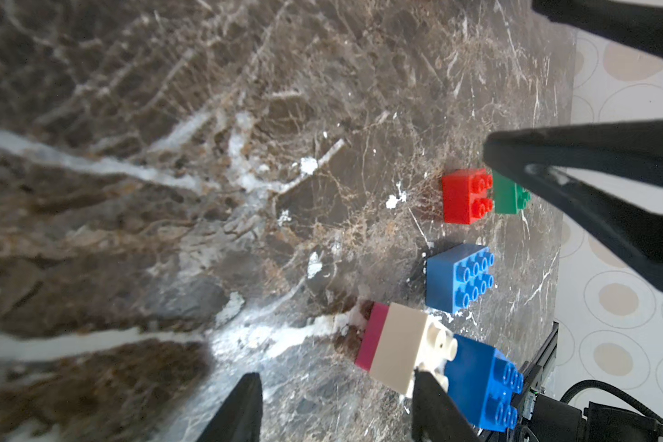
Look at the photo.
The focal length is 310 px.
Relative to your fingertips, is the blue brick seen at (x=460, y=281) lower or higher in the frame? The blue brick seen at (x=460, y=281) is higher in the frame.
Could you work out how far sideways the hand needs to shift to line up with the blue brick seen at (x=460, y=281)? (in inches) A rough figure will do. It's 3 in to the right.
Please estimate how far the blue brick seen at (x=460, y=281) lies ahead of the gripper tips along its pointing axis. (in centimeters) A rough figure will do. Around 10 cm forward.
